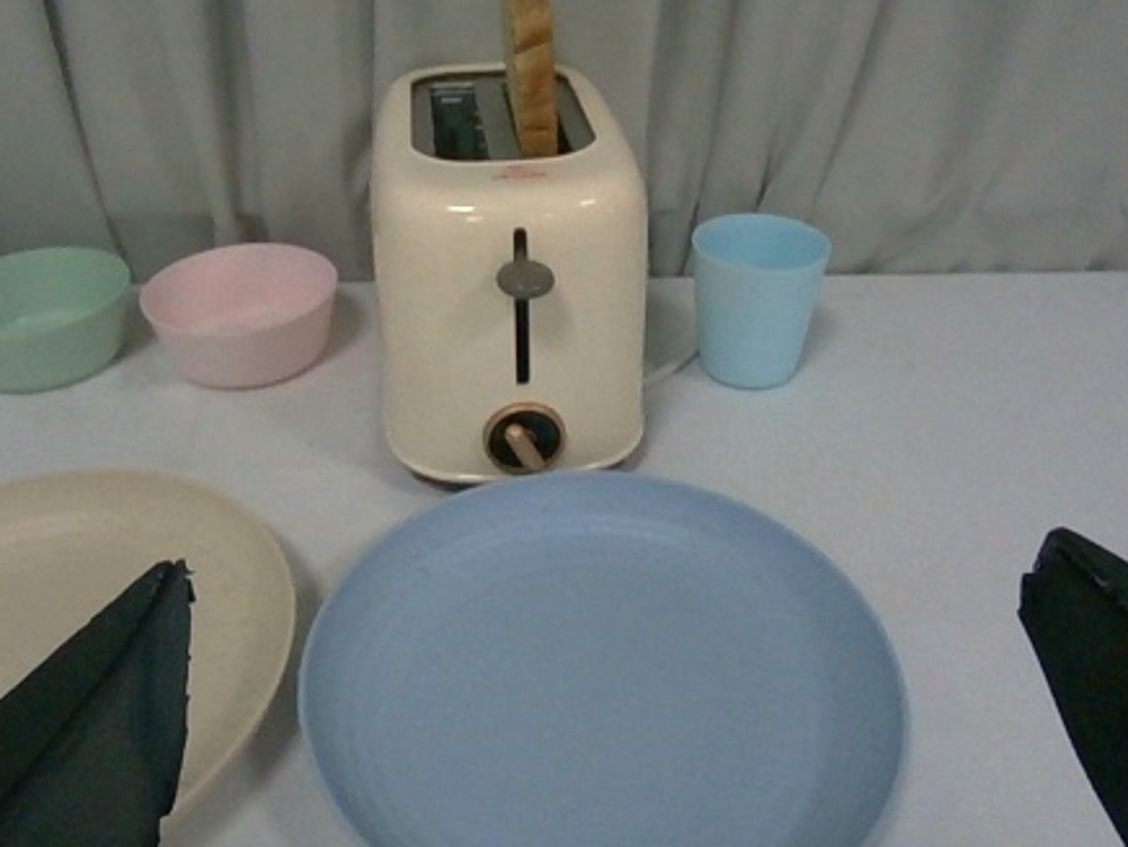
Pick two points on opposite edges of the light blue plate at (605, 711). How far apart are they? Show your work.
True span: about 21.8 cm
Opposite edges: (300, 708), (904, 708)
Apparent span = 904 - 300 = 604 px
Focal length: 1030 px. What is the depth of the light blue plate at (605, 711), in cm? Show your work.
Depth = focal length * true span / apparent span = 1030 * 21.8 / 604 = 37.2 cm
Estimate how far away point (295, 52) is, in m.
0.611
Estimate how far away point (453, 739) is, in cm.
38.8
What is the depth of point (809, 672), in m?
0.405
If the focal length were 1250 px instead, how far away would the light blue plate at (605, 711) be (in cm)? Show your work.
Depth = focal length * true span / apparent span = 1250 * 21.8 / 604 = 45.1 cm
